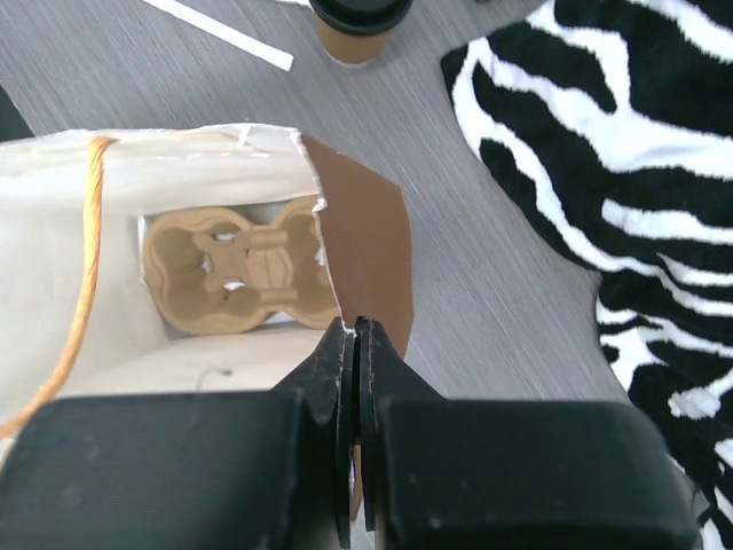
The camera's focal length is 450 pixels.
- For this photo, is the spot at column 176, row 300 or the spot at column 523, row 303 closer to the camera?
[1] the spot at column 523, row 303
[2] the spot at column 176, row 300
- [2]
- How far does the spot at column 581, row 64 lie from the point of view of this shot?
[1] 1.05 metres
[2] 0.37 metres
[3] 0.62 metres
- [2]
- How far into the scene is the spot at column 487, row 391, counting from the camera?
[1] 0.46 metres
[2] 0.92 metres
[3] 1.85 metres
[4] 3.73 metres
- [1]
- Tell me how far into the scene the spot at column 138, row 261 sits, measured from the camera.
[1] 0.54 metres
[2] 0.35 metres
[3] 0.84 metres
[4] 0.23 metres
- [2]
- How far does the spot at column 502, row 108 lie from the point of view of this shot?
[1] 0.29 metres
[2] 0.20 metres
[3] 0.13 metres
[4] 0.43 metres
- [4]
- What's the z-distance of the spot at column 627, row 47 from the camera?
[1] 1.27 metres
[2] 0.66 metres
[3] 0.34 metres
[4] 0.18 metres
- [3]
